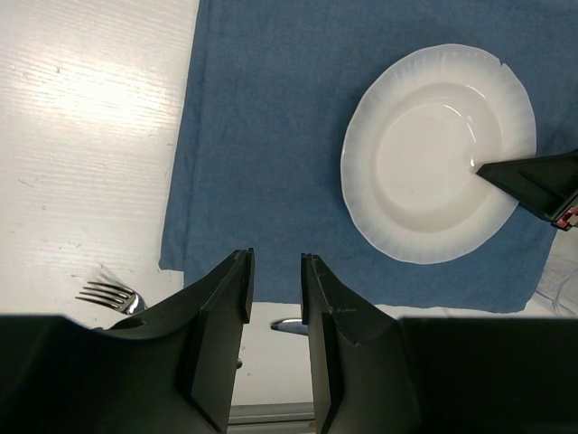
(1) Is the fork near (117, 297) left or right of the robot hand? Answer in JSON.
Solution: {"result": "left"}
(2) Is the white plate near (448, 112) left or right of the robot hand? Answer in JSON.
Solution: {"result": "right"}
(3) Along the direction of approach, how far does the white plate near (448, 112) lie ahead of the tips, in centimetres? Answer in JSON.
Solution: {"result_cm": 23.3}
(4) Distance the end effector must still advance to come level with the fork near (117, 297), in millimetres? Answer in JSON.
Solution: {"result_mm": 79}
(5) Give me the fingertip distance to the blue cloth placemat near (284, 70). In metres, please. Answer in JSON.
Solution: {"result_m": 0.231}
